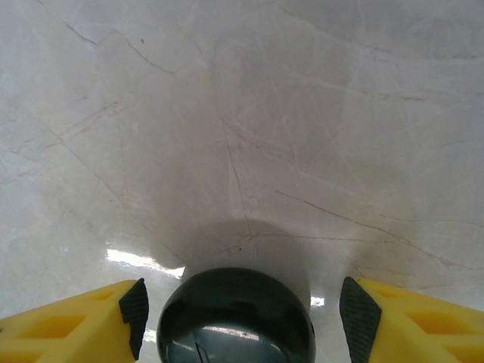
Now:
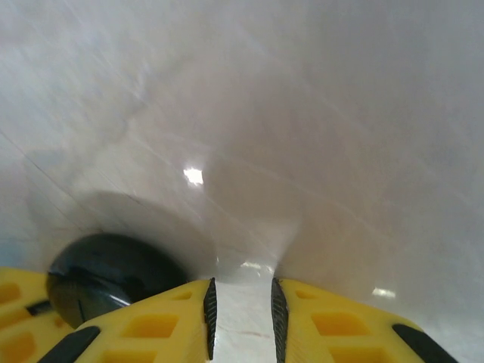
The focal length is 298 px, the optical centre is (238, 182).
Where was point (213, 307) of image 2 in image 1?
on the gripper
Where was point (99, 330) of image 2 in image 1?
on the gripper
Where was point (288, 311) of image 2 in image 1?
on the gripper
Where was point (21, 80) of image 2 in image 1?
out of view
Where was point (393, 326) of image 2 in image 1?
on the gripper
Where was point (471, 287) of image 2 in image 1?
out of view
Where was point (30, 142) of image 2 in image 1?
out of view
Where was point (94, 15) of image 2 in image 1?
out of view
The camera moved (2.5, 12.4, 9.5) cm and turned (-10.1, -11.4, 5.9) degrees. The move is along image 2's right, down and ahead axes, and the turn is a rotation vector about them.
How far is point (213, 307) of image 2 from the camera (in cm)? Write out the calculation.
Match in image 1: it moves with the camera, so can't triangulate
Depth by eye ≈ 9.1 cm
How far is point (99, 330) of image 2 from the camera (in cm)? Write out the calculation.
Match in image 1: it moves with the camera, so can't triangulate
Depth by eye ≈ 6.1 cm
